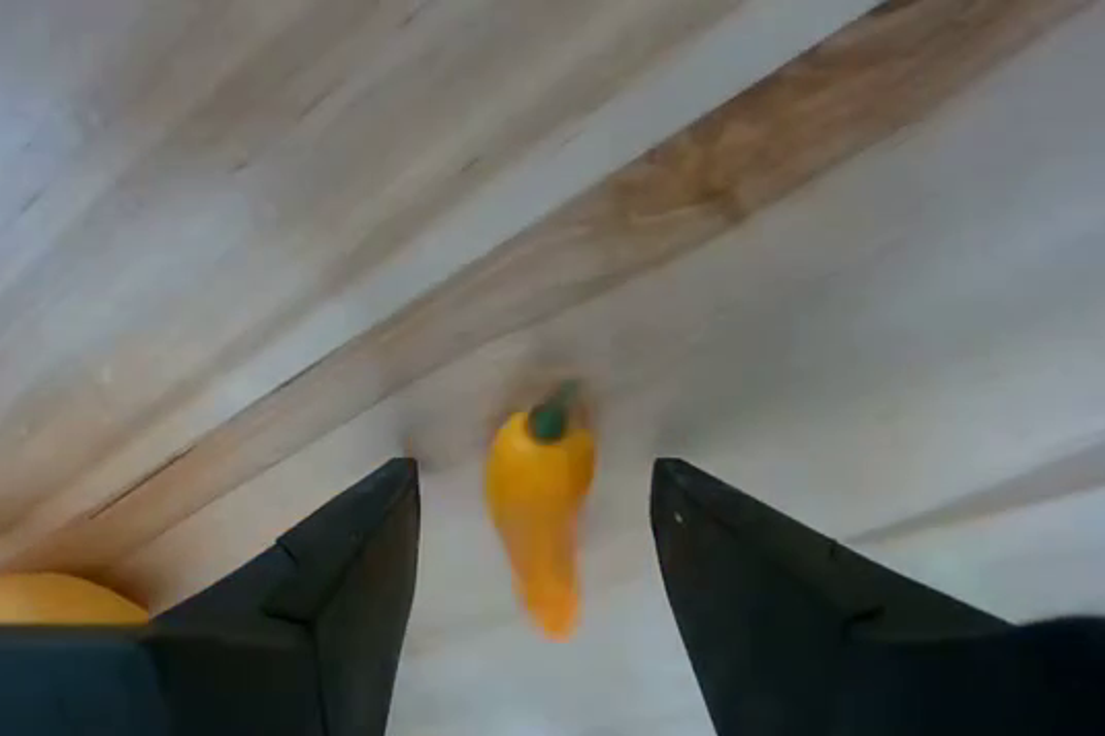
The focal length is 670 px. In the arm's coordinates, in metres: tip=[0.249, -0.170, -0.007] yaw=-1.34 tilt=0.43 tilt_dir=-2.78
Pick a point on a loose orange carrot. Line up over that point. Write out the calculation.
Loose orange carrot: pixel (539, 508)
Spot straight below the gripper: (544, 489)
Error right in the picture ≈ -0.001 m
Error up in the picture ≈ -0.004 m
Picture right, in the arm's axes = (cos(yaw), sin(yaw)) = (cos(-1.34), sin(-1.34)) = (0.229, -0.973)
Picture up, in the arm's axes = (-sin(yaw), cos(yaw)) = (0.973, 0.229)
Move = error right × picture right + error up × picture up = -0.001 × (0.229, -0.973) + (-0.004) × (0.973, 0.229) = (-0.004, 0.000) m
Target = tip + move = (0.249, -0.170) + (-0.004, 0.000) = (0.245, -0.170) m
Length of the move = √((-0.004)² + 0.000²) = 0.004 m
Lined up to begin with (within 0.02 m)? 0.004 < 0.02, so yes
